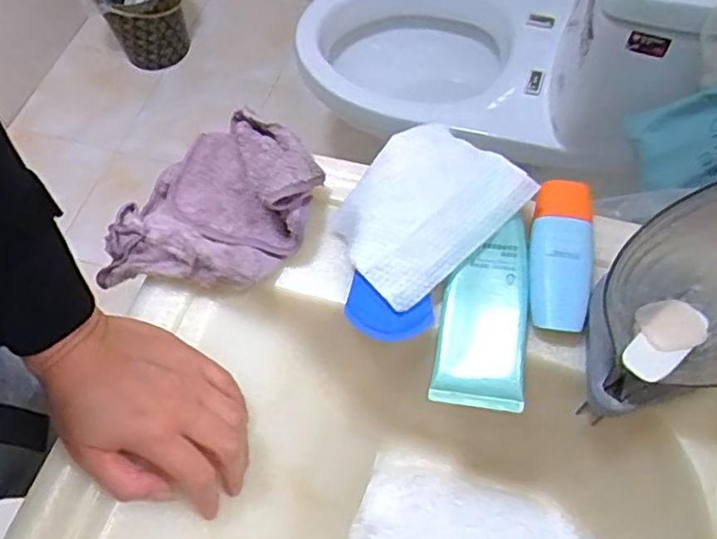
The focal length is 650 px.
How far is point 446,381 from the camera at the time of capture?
433 millimetres

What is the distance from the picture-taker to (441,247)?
0.432m

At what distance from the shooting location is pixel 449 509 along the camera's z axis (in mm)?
514

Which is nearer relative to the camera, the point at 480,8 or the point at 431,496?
the point at 431,496

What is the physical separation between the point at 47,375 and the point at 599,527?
400 mm

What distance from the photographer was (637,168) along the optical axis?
2.592ft

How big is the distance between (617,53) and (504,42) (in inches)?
15.78

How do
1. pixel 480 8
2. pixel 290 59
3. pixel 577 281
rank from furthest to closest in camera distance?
pixel 290 59
pixel 480 8
pixel 577 281

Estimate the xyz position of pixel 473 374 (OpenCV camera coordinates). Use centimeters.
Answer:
(7.7, 7.0, 43.4)

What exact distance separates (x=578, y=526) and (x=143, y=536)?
0.316 meters

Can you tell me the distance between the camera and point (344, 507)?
0.507m

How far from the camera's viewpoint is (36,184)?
1.190 feet

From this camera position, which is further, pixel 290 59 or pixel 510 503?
pixel 290 59

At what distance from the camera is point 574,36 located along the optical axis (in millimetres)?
1106

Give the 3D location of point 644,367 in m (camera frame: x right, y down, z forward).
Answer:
(0.163, 0.056, 0.367)

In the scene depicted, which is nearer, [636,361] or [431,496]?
[636,361]

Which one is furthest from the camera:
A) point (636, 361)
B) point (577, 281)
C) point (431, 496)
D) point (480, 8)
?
point (480, 8)

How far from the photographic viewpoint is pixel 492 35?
1256 millimetres

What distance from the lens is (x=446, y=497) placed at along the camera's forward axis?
51.8 cm

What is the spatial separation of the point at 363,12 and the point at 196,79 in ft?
1.966

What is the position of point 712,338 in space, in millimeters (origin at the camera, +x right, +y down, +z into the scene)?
(202, 39, 369)

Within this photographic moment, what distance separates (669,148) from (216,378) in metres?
0.596

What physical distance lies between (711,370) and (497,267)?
144 mm
